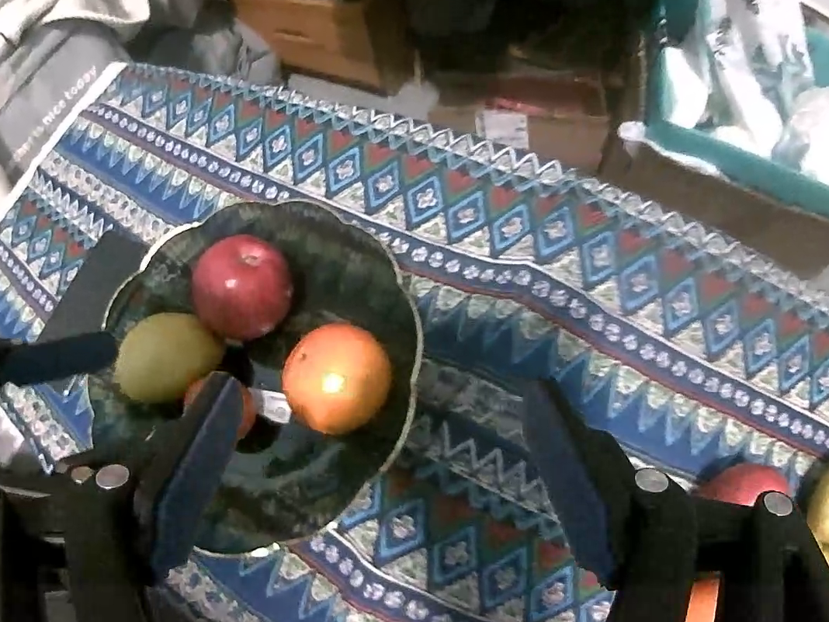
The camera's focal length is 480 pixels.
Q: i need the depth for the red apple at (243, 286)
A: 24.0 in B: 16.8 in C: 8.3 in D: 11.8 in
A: D
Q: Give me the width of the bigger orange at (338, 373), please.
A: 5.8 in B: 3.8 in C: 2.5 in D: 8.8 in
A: C
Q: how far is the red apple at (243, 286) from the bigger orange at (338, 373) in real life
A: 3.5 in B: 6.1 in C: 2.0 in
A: A
